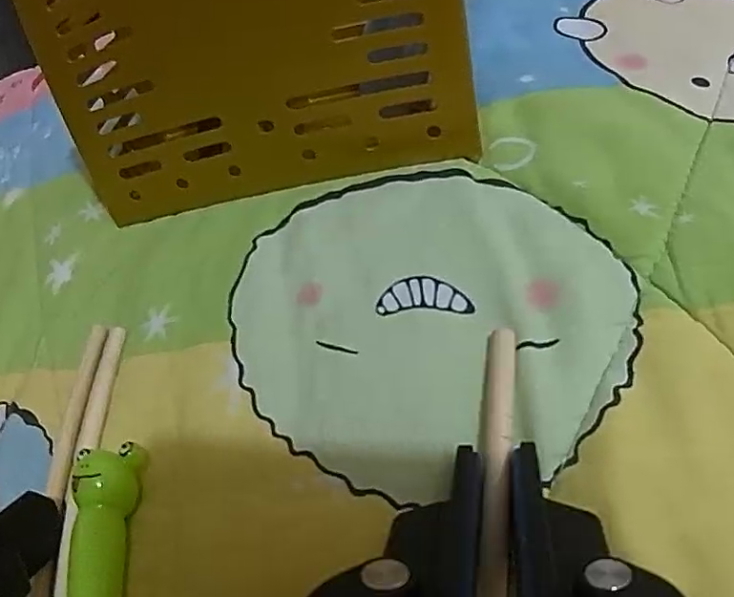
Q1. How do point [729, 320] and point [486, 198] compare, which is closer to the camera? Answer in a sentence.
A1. Weighing point [729, 320] against point [486, 198] for camera distance, the nearer is point [729, 320].

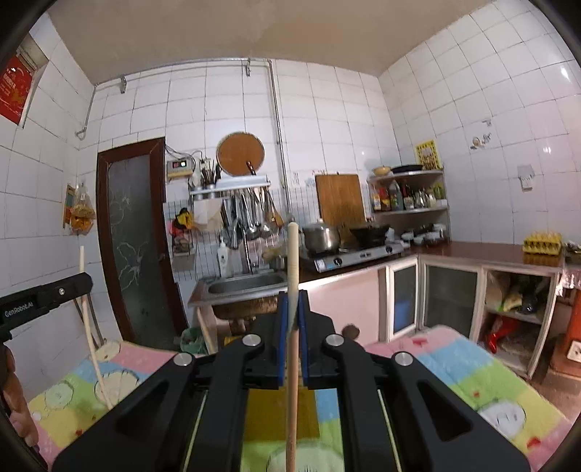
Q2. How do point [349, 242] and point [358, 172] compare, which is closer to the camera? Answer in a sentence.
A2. Weighing point [349, 242] against point [358, 172] for camera distance, the nearer is point [349, 242].

